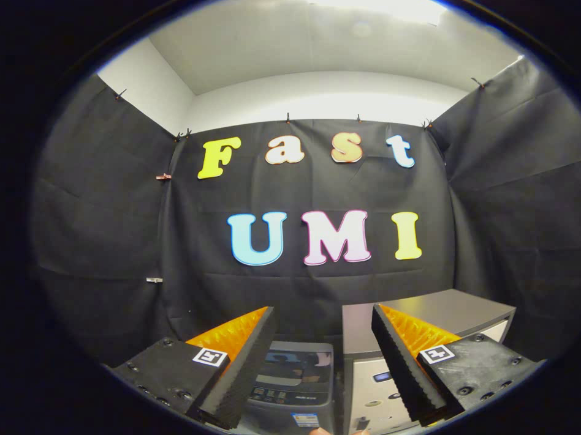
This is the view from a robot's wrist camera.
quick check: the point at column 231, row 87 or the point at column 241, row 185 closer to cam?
The point at column 241, row 185.

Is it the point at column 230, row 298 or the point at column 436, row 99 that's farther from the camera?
Looks like the point at column 436, row 99.

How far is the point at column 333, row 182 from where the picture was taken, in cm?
It's roughly 111.7 cm from the lens.

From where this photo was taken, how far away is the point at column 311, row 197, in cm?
It's roughly 109.9 cm from the lens.

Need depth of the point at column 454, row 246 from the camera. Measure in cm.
It's 87.4 cm away.

